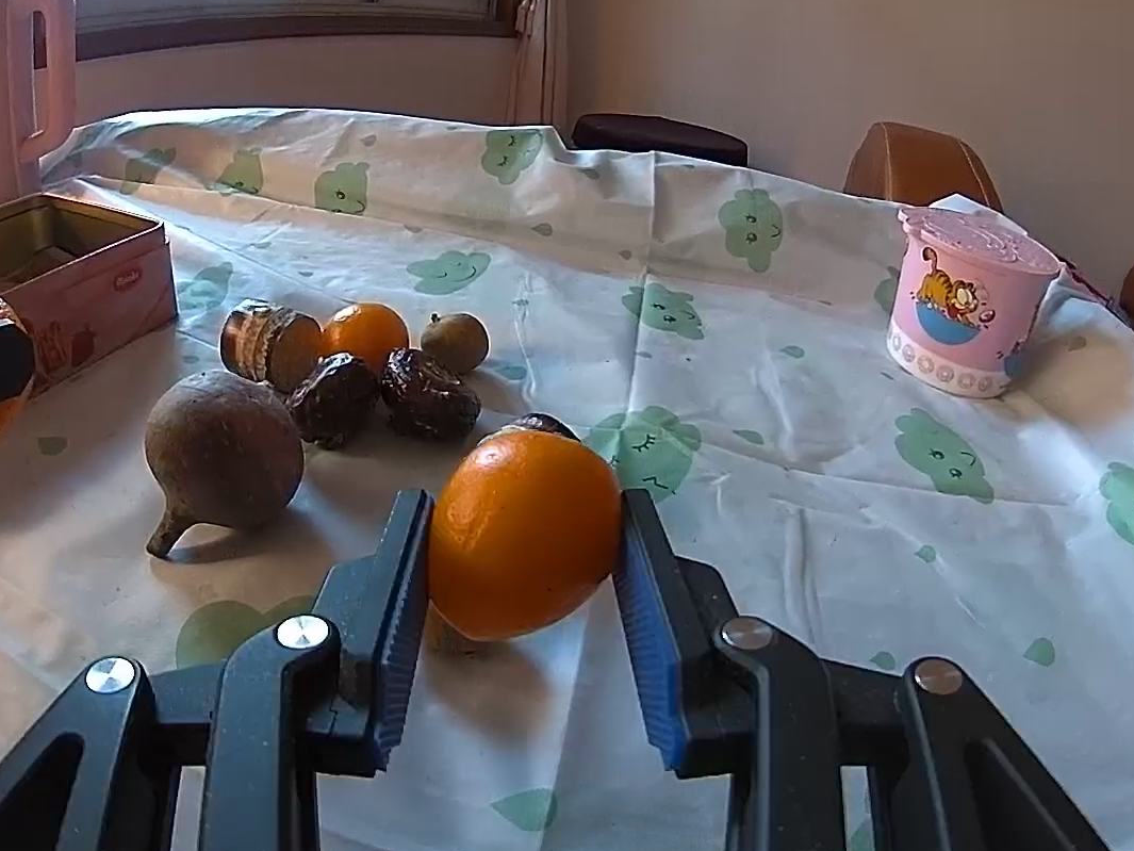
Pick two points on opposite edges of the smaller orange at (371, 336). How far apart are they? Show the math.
Real size ≈ 3.3 cm
Edges: (327, 322), (406, 347)
Size in pixels = sqrt((406 - 327)^2 + (347 - 322)^2) = 83 px
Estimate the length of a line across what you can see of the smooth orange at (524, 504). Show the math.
Real size ≈ 3.5 cm
Edges: (524, 429), (524, 632)
Size in pixels = 632 - 429 = 203 px
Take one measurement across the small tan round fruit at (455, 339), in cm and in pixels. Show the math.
Real size ≈ 2.8 cm
Edges: (430, 321), (484, 359)
Size in pixels = sqrt((484 - 430)^2 + (359 - 321)^2) = 66 px
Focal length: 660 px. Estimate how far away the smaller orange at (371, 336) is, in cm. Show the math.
Depth = focal length * real size / size in pixels = 660 * 3.3 / 83 = 26.2 cm
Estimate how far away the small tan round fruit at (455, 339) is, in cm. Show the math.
Depth = focal length * real size / size in pixels = 660 * 2.8 / 66 = 28.0 cm
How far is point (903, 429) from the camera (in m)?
0.265
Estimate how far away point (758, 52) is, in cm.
216.2
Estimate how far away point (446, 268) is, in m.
0.379
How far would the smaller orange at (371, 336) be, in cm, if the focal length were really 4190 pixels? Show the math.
Depth = focal length * real size / size in pixels = 4190 * 3.3 / 83 = 166.6 cm
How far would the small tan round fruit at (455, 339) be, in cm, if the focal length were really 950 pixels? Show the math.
Depth = focal length * real size / size in pixels = 950 * 2.8 / 66 = 40.3 cm
